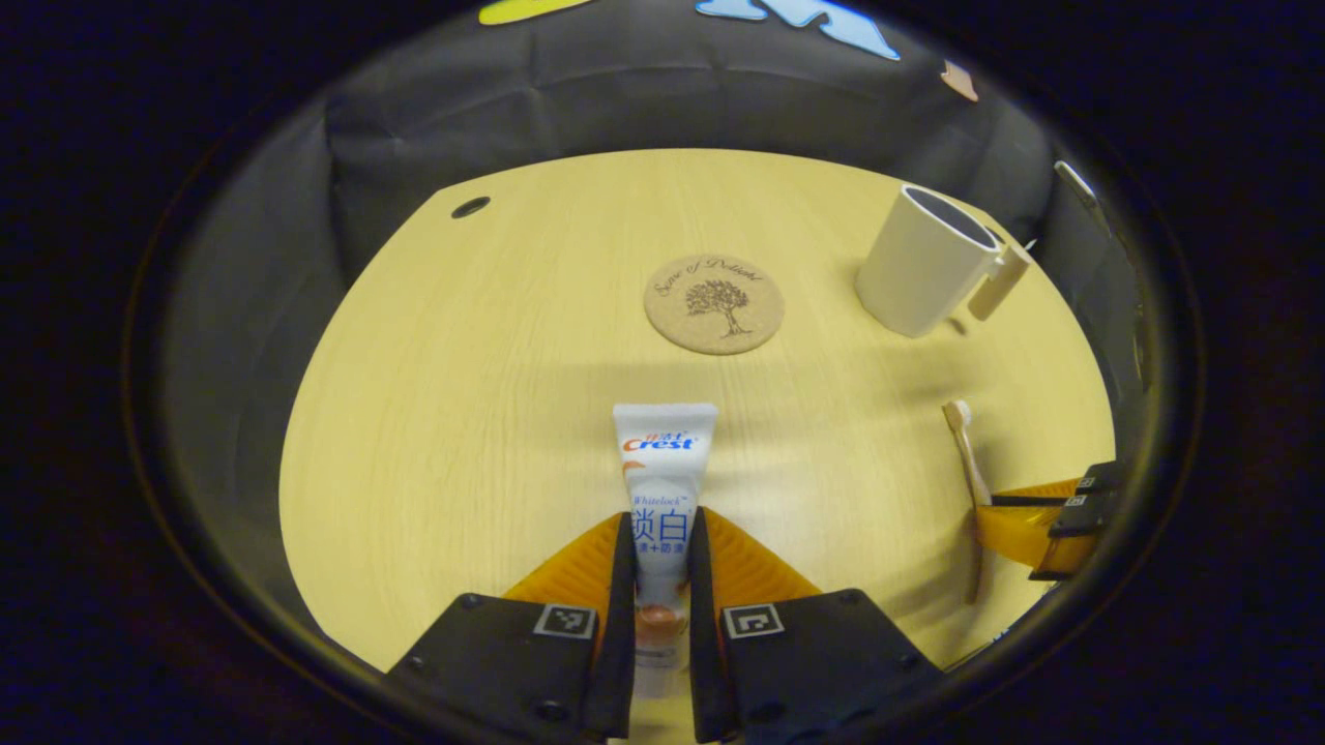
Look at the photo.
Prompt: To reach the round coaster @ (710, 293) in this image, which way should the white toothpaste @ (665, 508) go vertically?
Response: Up.

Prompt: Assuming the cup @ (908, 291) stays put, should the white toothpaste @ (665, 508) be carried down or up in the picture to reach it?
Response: Up.

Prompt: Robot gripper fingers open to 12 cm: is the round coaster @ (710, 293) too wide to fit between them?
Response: No.

